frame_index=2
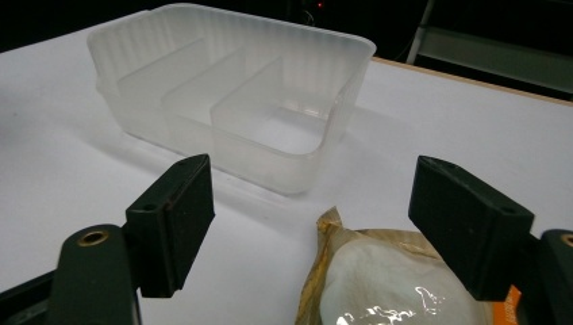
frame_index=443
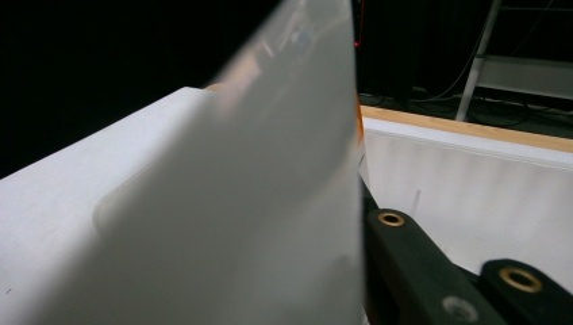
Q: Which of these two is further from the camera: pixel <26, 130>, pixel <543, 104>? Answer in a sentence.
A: Given pixel <26, 130> and pixel <543, 104>, the farther one from the lens is pixel <543, 104>.
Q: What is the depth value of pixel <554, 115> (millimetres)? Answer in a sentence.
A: Looking through the camera, pixel <554, 115> is about 1707 mm away.
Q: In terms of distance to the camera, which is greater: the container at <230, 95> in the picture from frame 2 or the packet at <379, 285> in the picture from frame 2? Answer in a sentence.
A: Between the container at <230, 95> in the picture from frame 2 and the packet at <379, 285> in the picture from frame 2, the one lying at greater depth is the container.
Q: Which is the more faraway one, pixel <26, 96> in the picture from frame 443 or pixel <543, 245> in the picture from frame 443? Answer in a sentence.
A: When pixel <26, 96> in the picture from frame 443 and pixel <543, 245> in the picture from frame 443 are compared by camera distance, the farther is pixel <26, 96> in the picture from frame 443.
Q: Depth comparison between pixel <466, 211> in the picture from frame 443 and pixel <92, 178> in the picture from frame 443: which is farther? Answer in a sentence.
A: Seen from the camera, of pixel <466, 211> in the picture from frame 443 and pixel <92, 178> in the picture from frame 443 the further one is pixel <92, 178> in the picture from frame 443.
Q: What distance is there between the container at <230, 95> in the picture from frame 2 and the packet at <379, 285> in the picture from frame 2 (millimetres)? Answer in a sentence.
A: The actual distance between the container at <230, 95> in the picture from frame 2 and the packet at <379, 285> in the picture from frame 2 is close to 174 mm.
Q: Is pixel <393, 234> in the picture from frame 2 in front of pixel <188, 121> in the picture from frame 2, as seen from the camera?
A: Yes
